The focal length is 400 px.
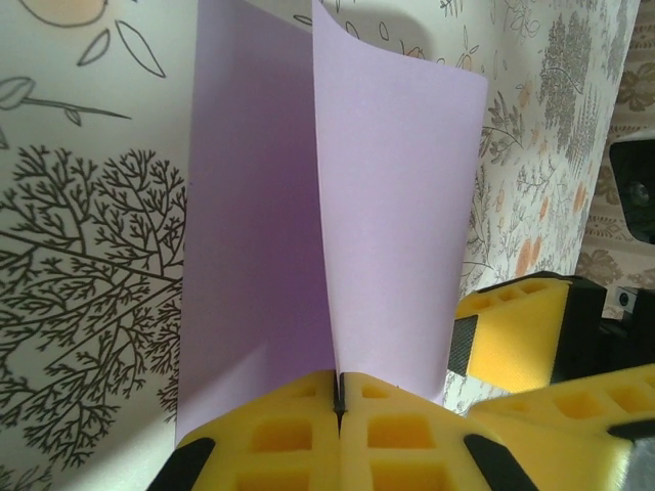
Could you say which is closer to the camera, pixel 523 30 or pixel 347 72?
pixel 347 72

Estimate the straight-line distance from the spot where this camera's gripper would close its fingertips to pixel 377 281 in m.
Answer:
0.041

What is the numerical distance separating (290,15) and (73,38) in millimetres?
48

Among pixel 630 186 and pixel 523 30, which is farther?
pixel 523 30

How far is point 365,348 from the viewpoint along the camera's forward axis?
12.5cm

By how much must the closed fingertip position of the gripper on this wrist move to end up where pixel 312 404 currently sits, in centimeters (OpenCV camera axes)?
(-0.5, -0.5, -2.0)

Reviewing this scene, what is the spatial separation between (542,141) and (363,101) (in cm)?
23.6

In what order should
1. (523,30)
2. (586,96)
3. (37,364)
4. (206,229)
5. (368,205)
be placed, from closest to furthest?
(37,364) → (206,229) → (368,205) → (523,30) → (586,96)

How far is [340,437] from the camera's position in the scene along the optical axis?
0.064 meters

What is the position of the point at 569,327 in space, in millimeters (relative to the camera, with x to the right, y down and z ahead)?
(103, 35, 170)

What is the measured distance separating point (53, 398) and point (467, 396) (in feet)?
0.881

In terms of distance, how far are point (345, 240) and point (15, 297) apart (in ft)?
0.244

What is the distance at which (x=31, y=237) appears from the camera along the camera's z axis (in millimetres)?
63

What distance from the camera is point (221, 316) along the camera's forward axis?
9.6 cm

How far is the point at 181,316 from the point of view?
87 millimetres

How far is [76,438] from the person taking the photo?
0.246ft

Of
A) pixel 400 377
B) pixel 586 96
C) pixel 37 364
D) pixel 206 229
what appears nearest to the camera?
pixel 37 364

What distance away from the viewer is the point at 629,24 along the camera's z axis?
1.644 ft

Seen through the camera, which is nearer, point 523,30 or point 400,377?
point 400,377

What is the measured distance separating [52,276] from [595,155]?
0.604 metres

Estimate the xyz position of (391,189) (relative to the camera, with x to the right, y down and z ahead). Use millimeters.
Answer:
(19, -18, 124)

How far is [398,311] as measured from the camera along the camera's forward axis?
0.134 m

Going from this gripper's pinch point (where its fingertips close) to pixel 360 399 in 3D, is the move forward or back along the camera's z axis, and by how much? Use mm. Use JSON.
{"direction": "back", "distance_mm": 18}

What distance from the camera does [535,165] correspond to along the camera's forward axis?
291 millimetres

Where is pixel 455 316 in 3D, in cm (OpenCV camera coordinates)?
(5.4, 3.0, 17.1)

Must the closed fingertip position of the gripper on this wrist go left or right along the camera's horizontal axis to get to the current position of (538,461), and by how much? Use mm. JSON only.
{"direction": "right", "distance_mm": 52}

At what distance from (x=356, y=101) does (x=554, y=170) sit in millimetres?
300
